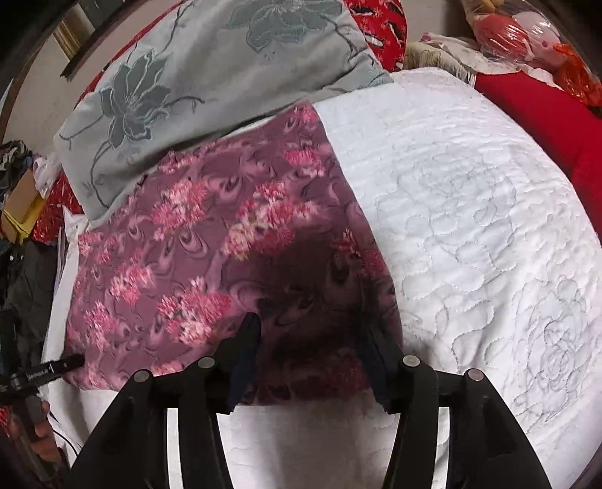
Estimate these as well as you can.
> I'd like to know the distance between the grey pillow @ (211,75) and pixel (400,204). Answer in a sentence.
I'd say 11.6 inches.
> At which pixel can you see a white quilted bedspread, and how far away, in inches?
(470,196), 5.3 inches
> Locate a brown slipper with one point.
I can't see the brown slipper here.
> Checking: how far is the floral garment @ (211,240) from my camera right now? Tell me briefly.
Around 6.8 inches.
